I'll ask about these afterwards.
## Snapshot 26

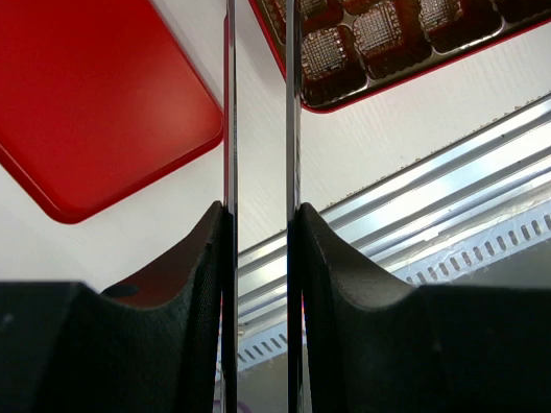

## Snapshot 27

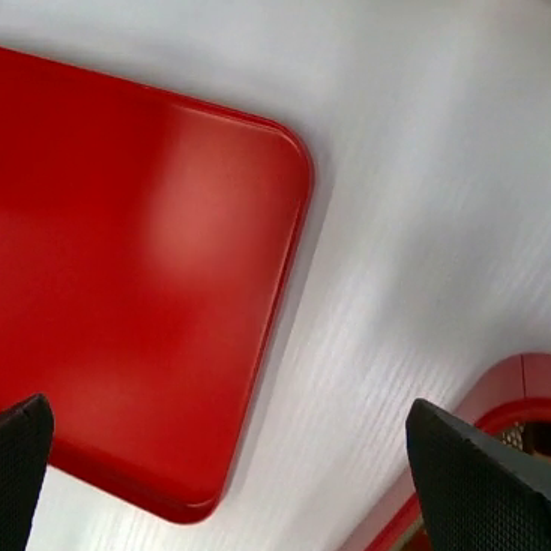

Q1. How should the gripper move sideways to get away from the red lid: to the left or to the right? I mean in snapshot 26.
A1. right

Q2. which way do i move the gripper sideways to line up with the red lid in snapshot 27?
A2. left

